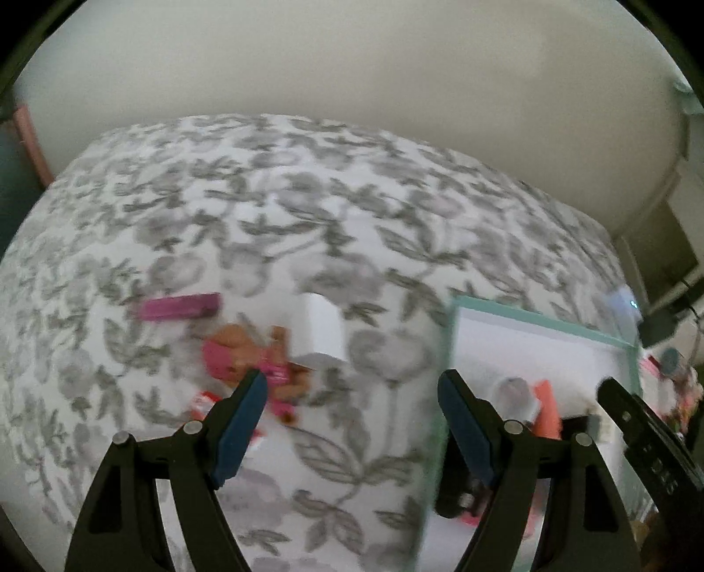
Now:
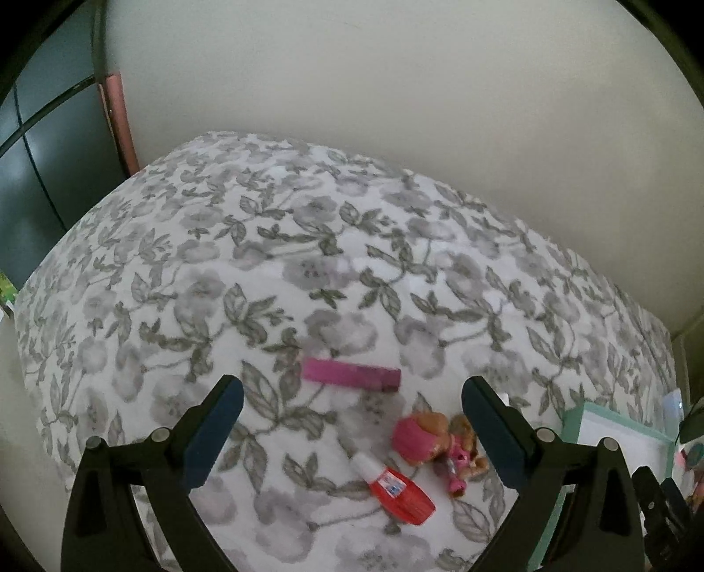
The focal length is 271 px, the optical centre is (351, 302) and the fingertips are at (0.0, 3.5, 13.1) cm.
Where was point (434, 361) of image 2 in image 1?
[258, 278]
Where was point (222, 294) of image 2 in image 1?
[94, 270]
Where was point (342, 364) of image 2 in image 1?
[171, 298]
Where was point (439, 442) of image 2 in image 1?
[240, 357]
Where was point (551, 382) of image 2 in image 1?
[417, 282]
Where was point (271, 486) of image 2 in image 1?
[130, 425]
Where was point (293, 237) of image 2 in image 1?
[148, 204]
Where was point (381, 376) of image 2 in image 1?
[200, 302]
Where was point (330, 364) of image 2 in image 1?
[161, 302]
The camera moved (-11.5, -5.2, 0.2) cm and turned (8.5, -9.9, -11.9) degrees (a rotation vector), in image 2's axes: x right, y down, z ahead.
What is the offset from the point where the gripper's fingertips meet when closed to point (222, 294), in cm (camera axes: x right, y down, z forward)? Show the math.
In image 1: (94, 270)
Lens distortion: too large to triangulate
Depth by eye ≈ 26.1 cm
Right of the camera ≈ -13.4 cm
Down from the camera ≈ -0.9 cm
From the fingertips = (right, down, depth) − fingertips = (-13.4, -0.9, 26.1) − (0.0, 3.5, 13.1) = (-13.4, -4.4, 13.0) cm
Between the fingers? no
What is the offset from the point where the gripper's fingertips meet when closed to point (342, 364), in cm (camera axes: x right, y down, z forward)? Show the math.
In image 1: (171, 298)
Lens distortion: too large to triangulate
Depth by eye ≈ 22.0 cm
Right of the camera = (x − centre x) × depth / focal length = (342 − 351) × 22.0 / 271 = -0.7 cm
Down from the camera = (y − centre y) × depth / focal length = (364 − 302) × 22.0 / 271 = 5.0 cm
From the fingertips = (right, down, depth) − fingertips = (-0.7, 5.0, 22.0) − (0.0, 3.5, 13.1) = (-0.7, 1.5, 8.9) cm
Between the fingers? no
